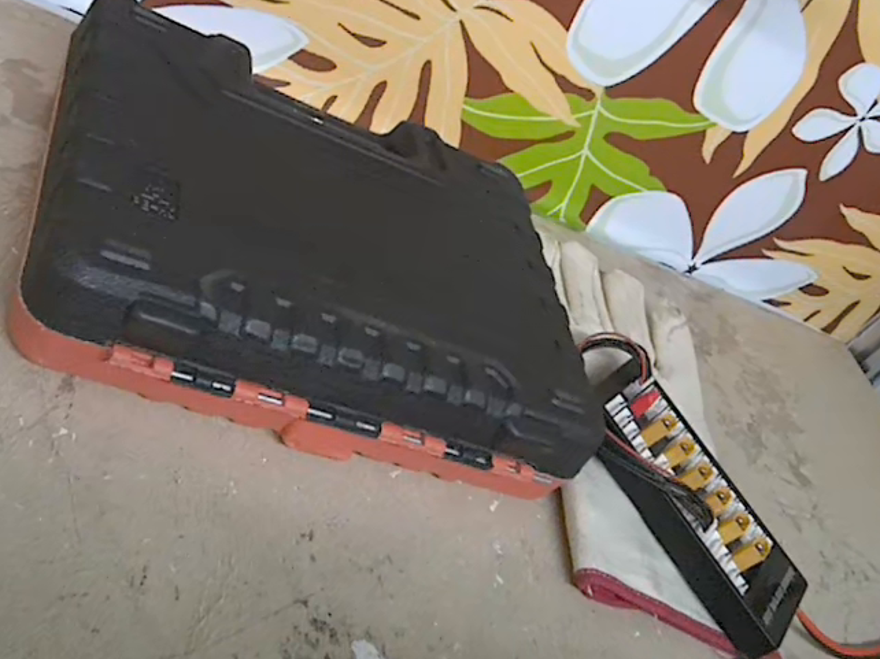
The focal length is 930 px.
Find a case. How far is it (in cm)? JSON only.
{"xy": [283, 269], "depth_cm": 37.7}
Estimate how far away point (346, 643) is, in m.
0.346
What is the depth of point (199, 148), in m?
0.403
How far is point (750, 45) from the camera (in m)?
0.640
